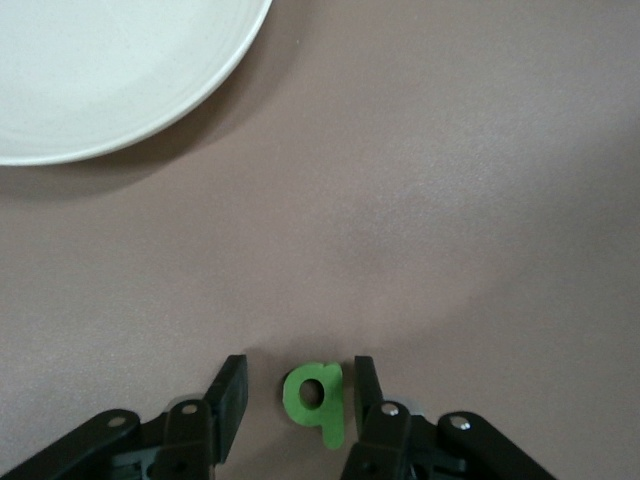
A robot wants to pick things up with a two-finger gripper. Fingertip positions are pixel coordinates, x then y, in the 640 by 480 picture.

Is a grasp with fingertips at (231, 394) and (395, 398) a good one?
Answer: Yes

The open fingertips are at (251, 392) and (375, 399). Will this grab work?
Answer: Yes

